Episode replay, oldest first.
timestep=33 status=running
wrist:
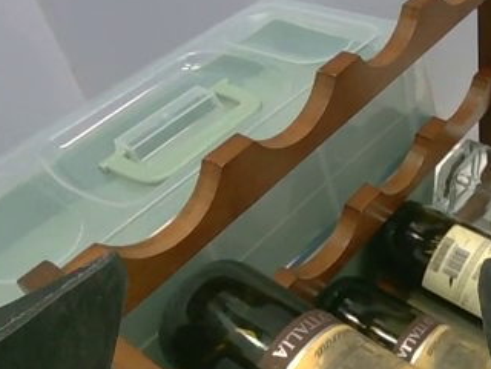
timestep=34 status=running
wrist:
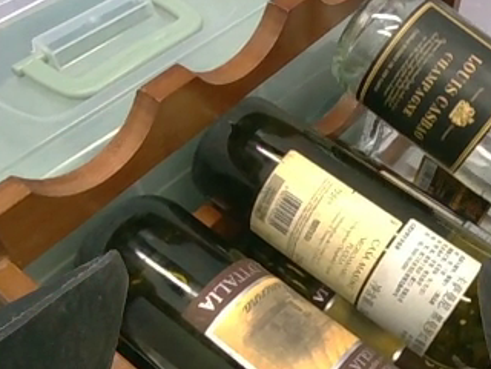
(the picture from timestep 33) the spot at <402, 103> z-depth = 48.3 centimeters
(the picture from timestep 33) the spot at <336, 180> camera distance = 45.3 centimeters
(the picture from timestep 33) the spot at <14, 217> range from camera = 42.7 centimeters
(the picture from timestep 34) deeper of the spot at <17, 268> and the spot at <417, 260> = the spot at <417, 260>
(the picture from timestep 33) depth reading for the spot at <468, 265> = 44.1 centimeters
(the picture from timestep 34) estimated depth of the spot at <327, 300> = 34.7 centimeters
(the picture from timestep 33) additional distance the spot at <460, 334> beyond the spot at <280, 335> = 10.0 centimeters
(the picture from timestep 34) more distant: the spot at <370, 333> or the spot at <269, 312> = the spot at <370, 333>
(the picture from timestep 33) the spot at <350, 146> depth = 45.3 centimeters
